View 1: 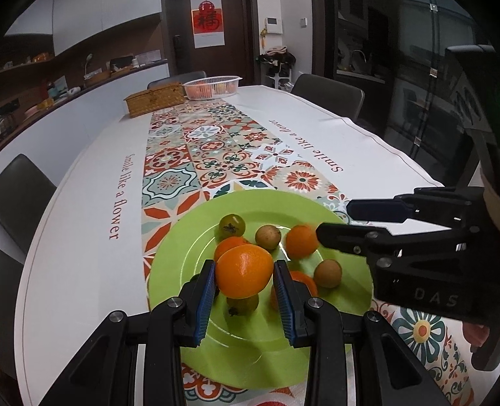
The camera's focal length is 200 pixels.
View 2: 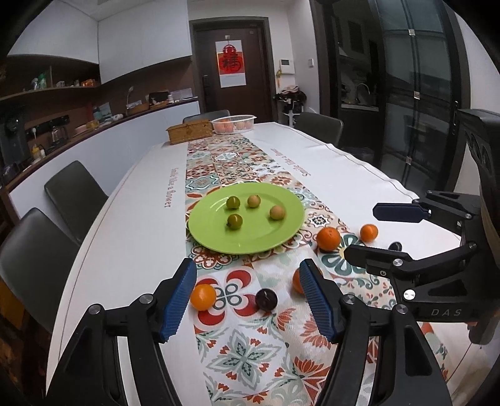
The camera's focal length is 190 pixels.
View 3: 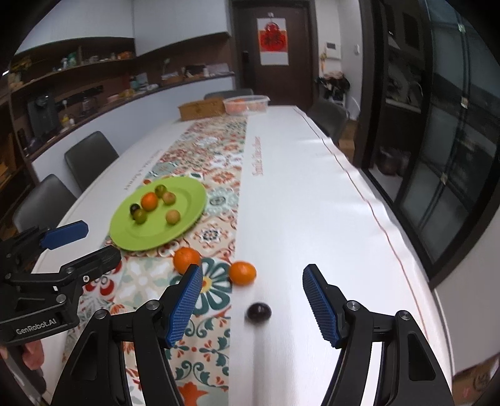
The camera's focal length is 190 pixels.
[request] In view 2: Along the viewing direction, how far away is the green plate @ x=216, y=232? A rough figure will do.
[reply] 34 cm
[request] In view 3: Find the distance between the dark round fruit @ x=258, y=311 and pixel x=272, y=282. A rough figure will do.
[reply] 6 cm
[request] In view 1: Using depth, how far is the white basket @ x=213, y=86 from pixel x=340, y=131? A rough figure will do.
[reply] 55 cm
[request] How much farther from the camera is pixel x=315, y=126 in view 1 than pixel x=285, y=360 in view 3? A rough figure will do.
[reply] 32 cm
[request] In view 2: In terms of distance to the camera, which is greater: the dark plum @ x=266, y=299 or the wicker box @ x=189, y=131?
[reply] the wicker box
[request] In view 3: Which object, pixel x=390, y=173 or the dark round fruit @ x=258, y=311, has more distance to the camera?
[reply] pixel x=390, y=173
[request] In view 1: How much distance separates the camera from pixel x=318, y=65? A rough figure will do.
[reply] 145 cm
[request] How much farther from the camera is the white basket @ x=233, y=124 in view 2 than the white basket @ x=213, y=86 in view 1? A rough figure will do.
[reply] 24 cm
